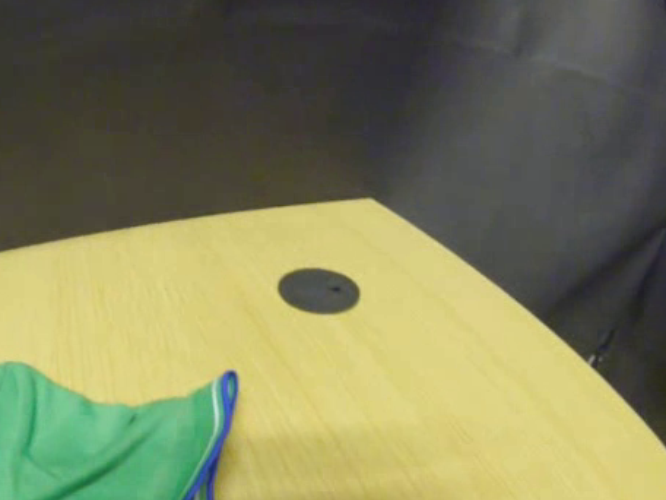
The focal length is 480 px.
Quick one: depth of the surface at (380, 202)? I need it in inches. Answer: 18.8 inches
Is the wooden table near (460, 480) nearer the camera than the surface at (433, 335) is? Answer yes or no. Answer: yes
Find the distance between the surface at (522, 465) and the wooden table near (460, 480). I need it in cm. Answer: 3.9 centimetres
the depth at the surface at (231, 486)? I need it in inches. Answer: 6.4 inches
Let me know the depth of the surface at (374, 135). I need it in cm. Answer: 42.1 centimetres
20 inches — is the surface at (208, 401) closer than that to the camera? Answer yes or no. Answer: yes
